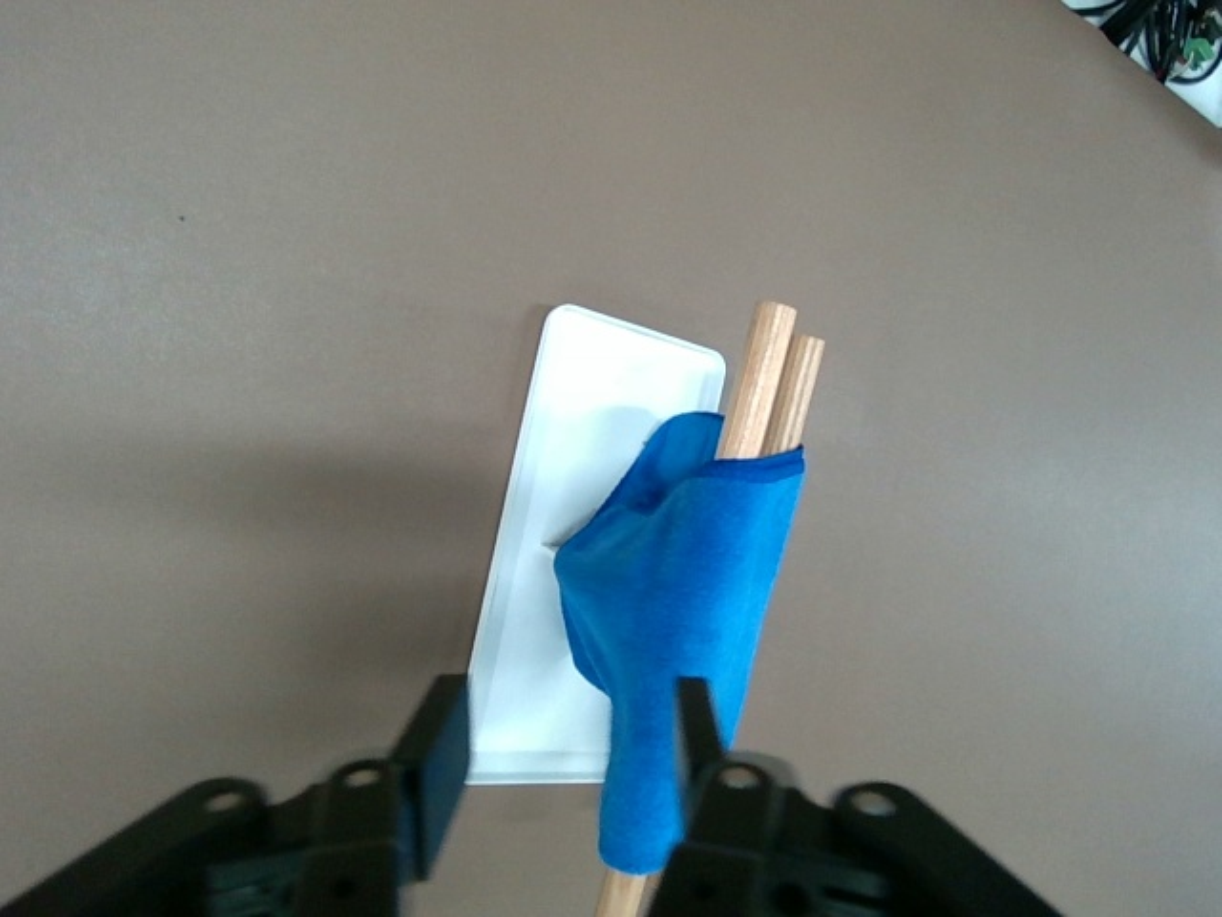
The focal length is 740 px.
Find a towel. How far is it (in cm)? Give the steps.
Location: (669, 577)
Opposite edges: (599, 818), (707, 414)
Span in the image = √((707 - 599)² + (818 - 414)²) = 418 px
Real span ≈ 16.0 cm
Depth = focal length · real span / span in the image = 740 · 16.0 / 418 = 28.3 cm
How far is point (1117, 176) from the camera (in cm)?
57.6
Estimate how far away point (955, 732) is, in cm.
54.8
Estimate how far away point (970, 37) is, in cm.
48.8
